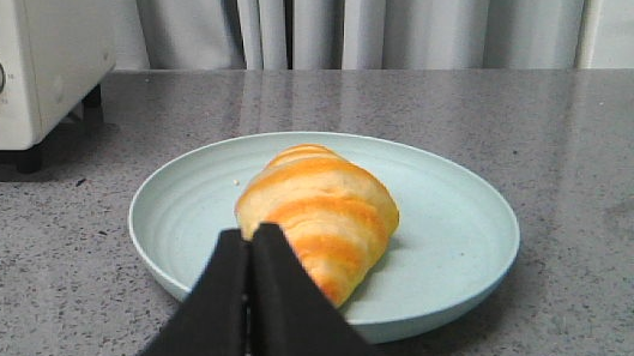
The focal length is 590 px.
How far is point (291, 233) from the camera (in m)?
0.271
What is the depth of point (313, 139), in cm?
40.7
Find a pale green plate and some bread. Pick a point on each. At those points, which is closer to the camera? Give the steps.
Pale green plate: pixel (453, 254), depth: about 30.4 cm
Bread: pixel (319, 216), depth: about 27.4 cm
Comparison: 27.4 < 30.4
Closer: bread
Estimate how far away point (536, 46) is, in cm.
67.3
